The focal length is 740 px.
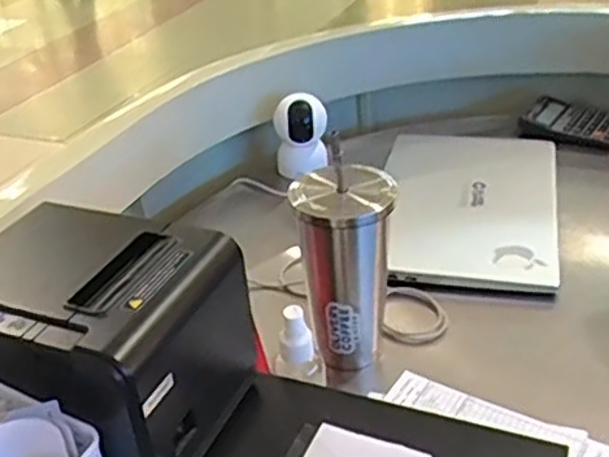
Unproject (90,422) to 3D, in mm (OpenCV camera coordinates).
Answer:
(-128, 116, 436)

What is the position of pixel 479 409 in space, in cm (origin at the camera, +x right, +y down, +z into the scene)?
(16.0, 16.6, 69.0)

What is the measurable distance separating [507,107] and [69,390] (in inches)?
36.45

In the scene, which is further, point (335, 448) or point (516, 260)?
point (516, 260)

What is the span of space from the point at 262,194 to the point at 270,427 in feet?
1.76

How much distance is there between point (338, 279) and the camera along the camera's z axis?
2.232 ft

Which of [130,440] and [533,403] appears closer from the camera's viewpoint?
[130,440]

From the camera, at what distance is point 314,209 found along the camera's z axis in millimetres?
637

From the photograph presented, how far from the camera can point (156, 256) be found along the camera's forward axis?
48.0 centimetres

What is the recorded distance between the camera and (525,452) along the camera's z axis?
1.642 feet

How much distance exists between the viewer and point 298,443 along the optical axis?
51.5cm

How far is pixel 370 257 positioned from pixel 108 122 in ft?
1.59

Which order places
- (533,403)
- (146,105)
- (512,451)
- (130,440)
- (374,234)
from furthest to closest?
(146,105) > (533,403) > (374,234) > (512,451) > (130,440)

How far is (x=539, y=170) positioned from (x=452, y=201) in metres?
0.13

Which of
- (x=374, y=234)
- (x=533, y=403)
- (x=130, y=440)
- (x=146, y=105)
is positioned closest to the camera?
(x=130, y=440)

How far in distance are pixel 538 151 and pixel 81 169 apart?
0.60 m

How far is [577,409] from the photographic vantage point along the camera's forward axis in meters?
0.76

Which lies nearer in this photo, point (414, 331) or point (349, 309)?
point (349, 309)

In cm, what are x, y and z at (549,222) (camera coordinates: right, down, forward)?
(28.3, -0.7, 87.2)

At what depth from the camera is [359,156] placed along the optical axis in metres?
1.10

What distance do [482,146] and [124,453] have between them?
2.356 ft

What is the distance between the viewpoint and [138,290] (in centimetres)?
45.0

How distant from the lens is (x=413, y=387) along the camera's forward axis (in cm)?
71.0
